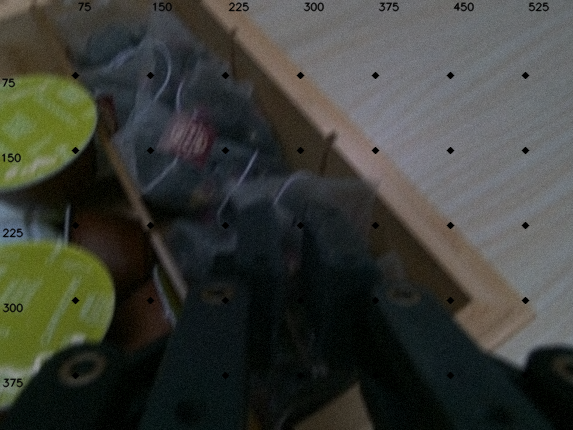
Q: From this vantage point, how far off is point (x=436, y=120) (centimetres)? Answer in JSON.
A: {"result_cm": 24.4}
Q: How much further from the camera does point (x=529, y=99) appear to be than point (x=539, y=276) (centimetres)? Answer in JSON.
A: {"result_cm": 5.9}
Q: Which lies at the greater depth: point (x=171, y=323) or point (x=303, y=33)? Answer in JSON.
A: {"result": "point (x=303, y=33)"}
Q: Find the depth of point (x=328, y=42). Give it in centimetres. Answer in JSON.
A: {"result_cm": 27.7}
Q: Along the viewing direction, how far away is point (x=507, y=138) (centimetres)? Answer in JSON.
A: {"result_cm": 23.9}
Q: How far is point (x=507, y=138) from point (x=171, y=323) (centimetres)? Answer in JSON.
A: {"result_cm": 22.1}
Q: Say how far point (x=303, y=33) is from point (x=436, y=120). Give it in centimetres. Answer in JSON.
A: {"result_cm": 11.4}
